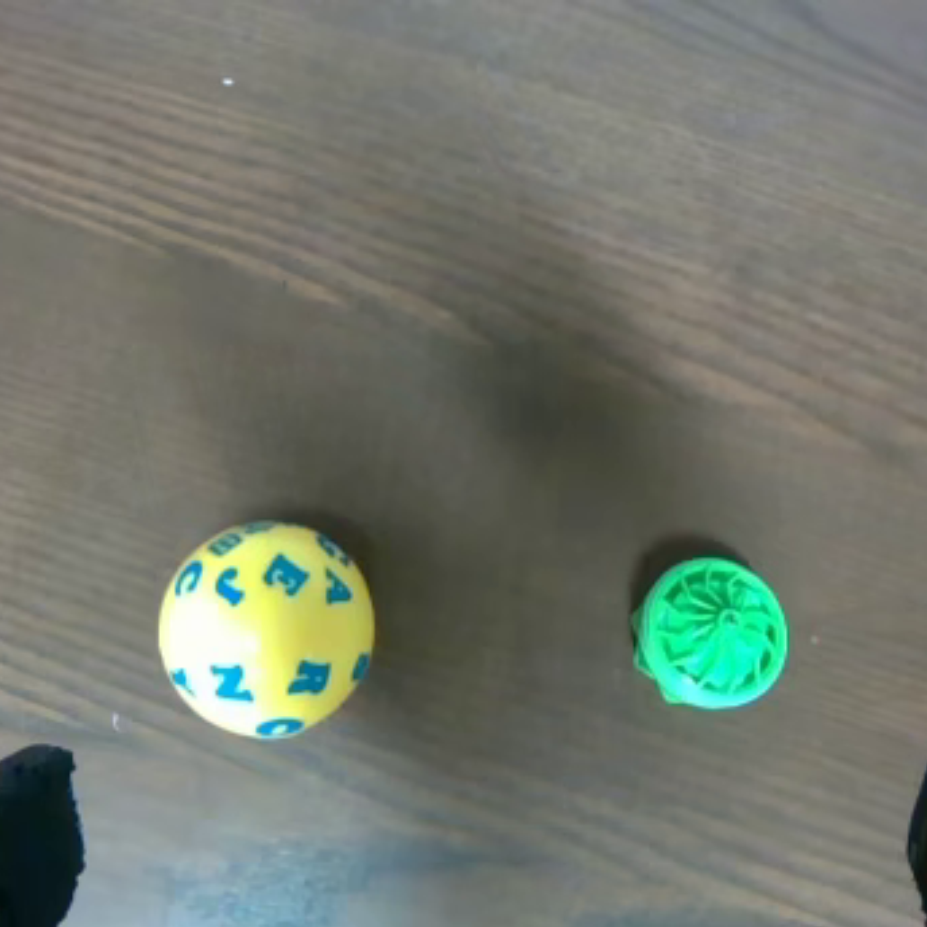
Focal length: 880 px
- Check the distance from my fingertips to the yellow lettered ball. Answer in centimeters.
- Around 16.5 centimetres to the yellow lettered ball.
